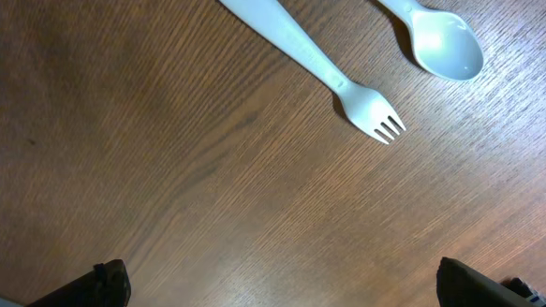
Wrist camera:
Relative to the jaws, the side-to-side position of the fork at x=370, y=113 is 6.3 centimetres right.
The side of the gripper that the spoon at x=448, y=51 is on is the right.
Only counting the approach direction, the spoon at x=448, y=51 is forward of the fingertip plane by 12.9 centimetres.
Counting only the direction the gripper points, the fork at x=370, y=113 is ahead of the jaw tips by 12.8 centimetres.
